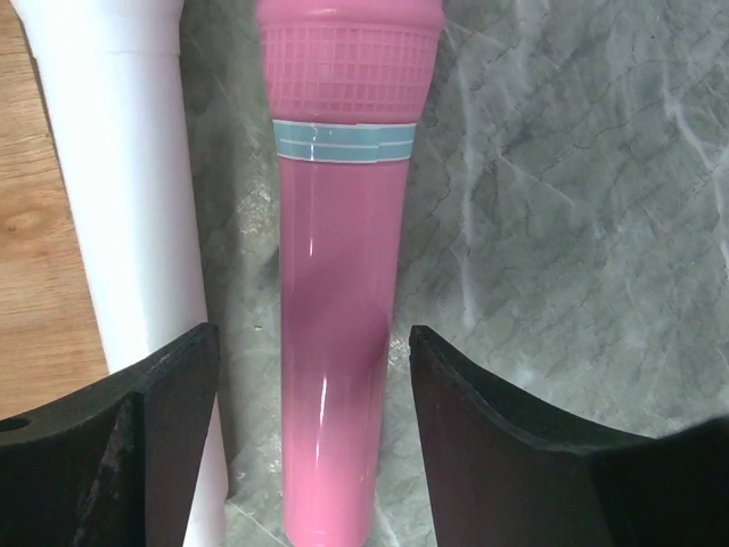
Were the photo reflected across its horizontal midline, where would the white tube seen at (x=103, y=40) end up, right or left?
[A] left [B] right
[A]
Suppose the robot is aiming for the white tube seen at (x=103, y=40) but is positioned above the pink microphone seen at (x=347, y=48) by mistake. To fix this, should it move left or right?
[A] left [B] right
[A]
